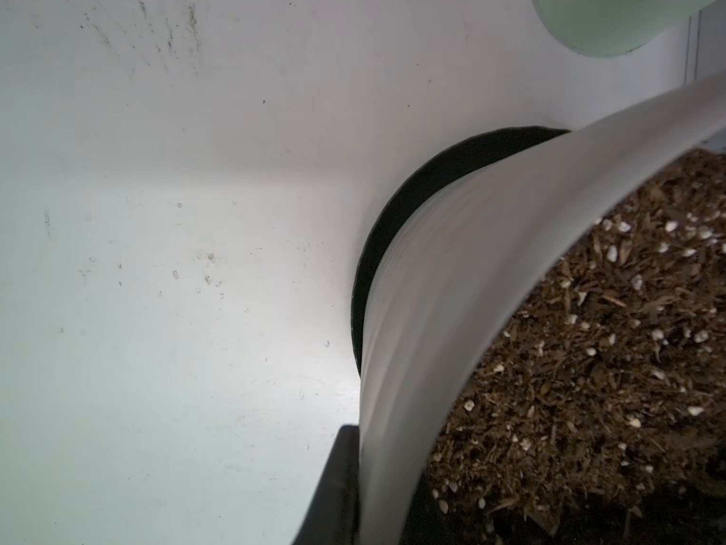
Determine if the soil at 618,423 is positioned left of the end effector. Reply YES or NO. NO
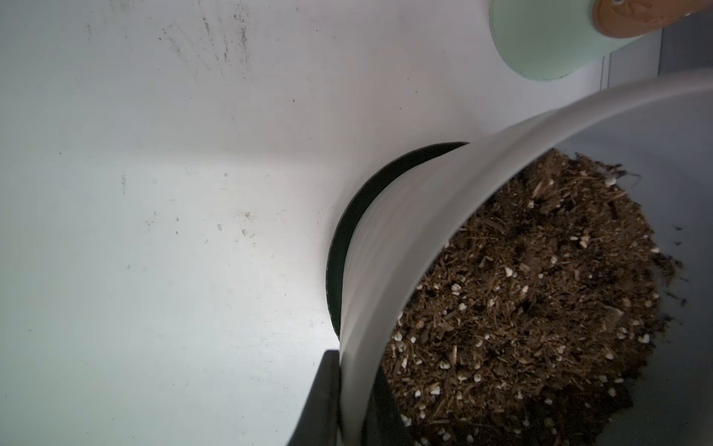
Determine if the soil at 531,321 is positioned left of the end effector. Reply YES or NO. NO
